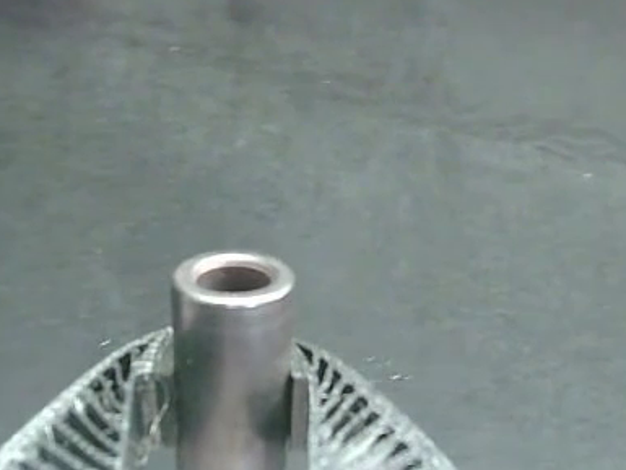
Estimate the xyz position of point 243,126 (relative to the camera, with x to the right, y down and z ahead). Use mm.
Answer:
(-27, -42, 280)

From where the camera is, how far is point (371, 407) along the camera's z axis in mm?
108

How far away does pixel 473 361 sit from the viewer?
283mm

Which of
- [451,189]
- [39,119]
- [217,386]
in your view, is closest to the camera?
[217,386]

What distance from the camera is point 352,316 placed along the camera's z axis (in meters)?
0.274

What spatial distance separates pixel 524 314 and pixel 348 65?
0.119 metres

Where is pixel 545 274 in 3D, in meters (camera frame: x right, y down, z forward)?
(0.091, 0.015, 0.301)

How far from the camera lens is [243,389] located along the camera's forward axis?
11.3 centimetres

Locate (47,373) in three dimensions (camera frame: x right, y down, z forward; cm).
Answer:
(-8.8, 4.6, 23.8)

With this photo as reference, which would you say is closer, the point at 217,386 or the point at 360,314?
the point at 217,386

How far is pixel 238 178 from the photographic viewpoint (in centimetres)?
27.5

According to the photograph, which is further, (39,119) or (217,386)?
(39,119)

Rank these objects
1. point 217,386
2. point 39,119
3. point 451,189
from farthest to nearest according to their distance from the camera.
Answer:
point 451,189 → point 39,119 → point 217,386

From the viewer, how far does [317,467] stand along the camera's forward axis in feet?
0.323

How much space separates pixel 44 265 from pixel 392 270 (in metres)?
0.127

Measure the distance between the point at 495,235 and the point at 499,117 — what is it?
0.051 meters

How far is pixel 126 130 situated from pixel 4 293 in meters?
0.073

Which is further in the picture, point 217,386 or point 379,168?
point 379,168

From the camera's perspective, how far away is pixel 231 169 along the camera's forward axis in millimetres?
275

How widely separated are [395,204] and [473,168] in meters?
0.038

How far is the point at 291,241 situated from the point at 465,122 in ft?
0.300

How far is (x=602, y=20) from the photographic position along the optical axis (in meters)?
0.341

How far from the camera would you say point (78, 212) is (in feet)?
0.836
